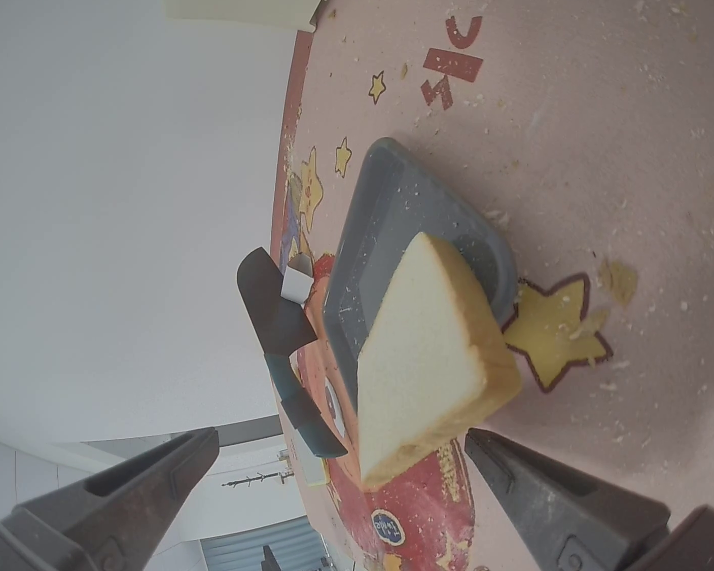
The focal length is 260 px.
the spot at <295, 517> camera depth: 362.5 cm
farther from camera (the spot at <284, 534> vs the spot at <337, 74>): the spot at <284, 534>
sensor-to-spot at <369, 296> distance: 16.6 cm
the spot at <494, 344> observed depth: 6.3 cm
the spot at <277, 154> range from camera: 41.3 cm
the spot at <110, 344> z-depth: 55.1 cm
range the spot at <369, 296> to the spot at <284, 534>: 604.8 cm
